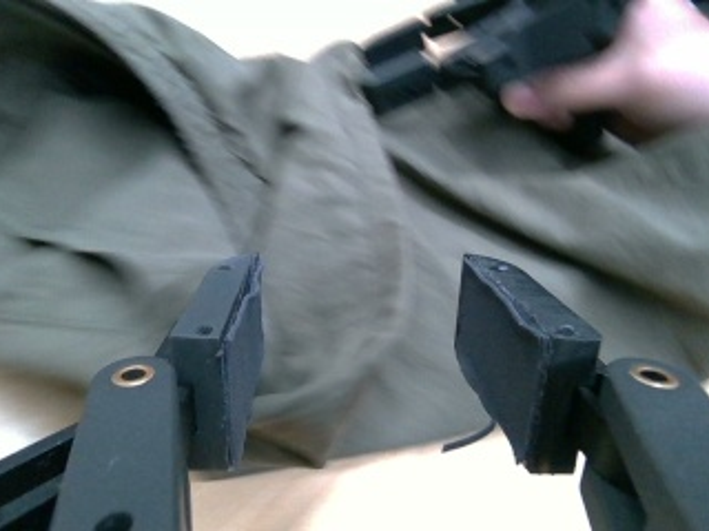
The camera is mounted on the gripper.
The surface at (302, 40) is how far from the camera?
A) 32.7 cm
B) 61.7 cm
C) 219.3 cm
D) 116.3 cm
A
Is the surface at (632, 375) more remote from the camera than the surface at (459, 98)?
A) No
B) Yes
A
Let me know the depth of the surface at (391, 29).
A) 29.0 cm
B) 57.1 cm
A
How much is the distance from the surface at (623, 65) to the surface at (302, 40)?
A) 12.0 cm
B) 7.3 cm
C) 19.6 cm
D) 32.1 cm
C
Say how much deeper the surface at (623, 65) sits than the surface at (477, 452).
A) 0.6 cm
B) 1.1 cm
C) 2.2 cm
D) 4.2 cm
D
What's the range from the camera to the surface at (623, 49)?
A) 13.6 cm
B) 8.0 cm
C) 23.3 cm
D) 39.9 cm
C
